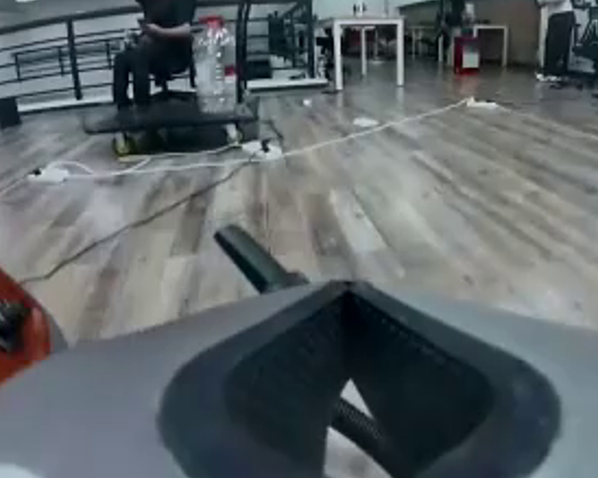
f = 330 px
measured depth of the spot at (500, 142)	4.9 feet
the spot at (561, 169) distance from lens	3.8 feet
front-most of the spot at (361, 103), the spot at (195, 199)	the spot at (195, 199)
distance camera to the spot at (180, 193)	4.3 feet
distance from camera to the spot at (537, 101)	7.0 feet
